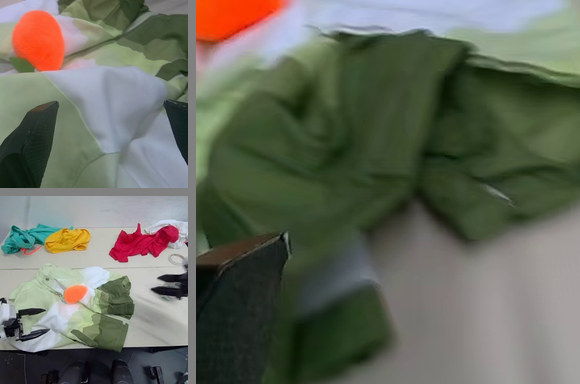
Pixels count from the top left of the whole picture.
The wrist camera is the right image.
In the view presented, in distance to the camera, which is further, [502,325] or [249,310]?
[502,325]

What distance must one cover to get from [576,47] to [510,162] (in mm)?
102

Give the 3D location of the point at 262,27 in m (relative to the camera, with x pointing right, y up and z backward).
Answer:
(-0.075, 0.099, -0.326)

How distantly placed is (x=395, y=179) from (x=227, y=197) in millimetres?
67

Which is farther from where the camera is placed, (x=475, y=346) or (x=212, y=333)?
(x=475, y=346)

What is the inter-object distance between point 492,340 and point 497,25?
0.18 metres

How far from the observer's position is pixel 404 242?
24.0 cm

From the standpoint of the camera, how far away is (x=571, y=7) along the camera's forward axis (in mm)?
300

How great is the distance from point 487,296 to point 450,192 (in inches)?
1.82

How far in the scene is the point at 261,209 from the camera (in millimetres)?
215

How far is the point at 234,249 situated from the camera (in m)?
0.09

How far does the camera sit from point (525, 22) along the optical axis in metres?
0.29

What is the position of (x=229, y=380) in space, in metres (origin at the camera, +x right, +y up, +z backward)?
(-0.023, -0.027, -0.076)

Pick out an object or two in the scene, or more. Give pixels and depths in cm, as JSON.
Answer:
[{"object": "olive sleeve", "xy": [458, 154], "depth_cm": 22.8}]

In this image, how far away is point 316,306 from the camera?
0.21 metres

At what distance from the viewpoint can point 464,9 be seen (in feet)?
1.02

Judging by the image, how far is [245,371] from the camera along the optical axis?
0.08 meters
